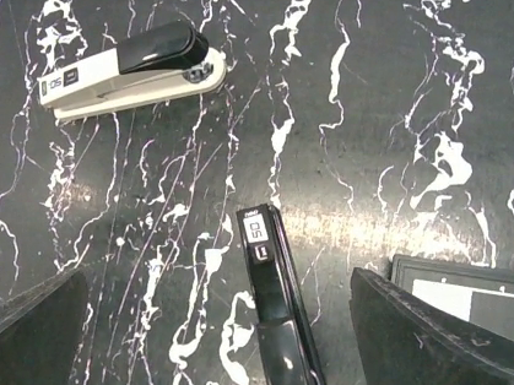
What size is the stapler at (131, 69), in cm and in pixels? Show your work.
Actual span ~ 14.8 cm
Endpoints: (40, 89), (217, 51)
Apparent span = sqrt((217 - 40)**2 + (89 - 51)**2) = 181 px
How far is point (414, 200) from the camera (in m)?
0.35
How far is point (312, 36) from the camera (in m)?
0.38
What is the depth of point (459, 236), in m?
0.34
